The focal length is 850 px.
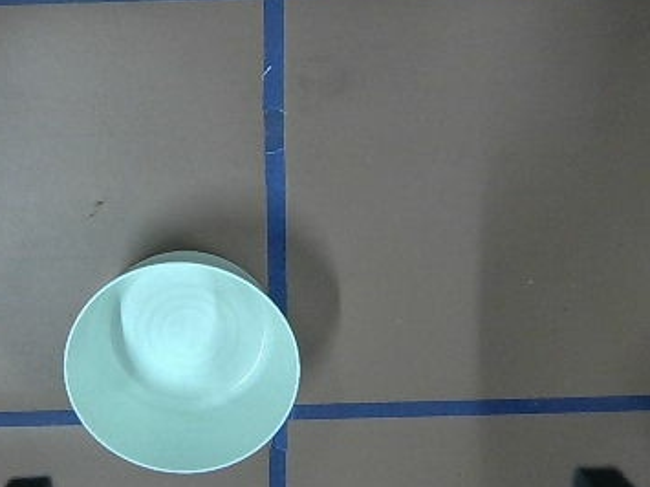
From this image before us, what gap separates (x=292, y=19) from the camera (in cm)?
41.2

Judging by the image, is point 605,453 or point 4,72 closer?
point 4,72

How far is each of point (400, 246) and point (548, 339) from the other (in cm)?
10.1

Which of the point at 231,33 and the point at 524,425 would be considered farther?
the point at 524,425

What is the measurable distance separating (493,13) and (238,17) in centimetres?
12.5

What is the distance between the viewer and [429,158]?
0.445m

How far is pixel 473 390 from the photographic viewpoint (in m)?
0.497

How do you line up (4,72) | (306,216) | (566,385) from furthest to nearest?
(566,385) > (306,216) > (4,72)

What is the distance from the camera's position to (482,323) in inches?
18.97

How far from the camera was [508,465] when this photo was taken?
0.517 metres

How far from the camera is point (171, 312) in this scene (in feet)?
1.518

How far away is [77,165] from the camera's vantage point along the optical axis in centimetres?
42.9

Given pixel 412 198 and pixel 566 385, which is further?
pixel 566 385

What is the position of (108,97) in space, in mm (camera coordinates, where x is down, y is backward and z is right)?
(-73, -418, -109)

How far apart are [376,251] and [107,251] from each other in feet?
0.472

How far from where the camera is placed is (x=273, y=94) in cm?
42.5

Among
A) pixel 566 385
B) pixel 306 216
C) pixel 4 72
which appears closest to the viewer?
pixel 4 72

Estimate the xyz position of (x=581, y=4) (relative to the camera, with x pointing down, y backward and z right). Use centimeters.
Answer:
(-11.7, -42.3, 12.5)

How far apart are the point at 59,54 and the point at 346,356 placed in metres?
0.224

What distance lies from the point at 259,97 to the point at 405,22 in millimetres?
81

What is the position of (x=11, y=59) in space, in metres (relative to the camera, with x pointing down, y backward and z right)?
(-0.091, -0.407, -0.155)

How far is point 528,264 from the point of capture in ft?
1.545

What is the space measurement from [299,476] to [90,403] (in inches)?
5.43
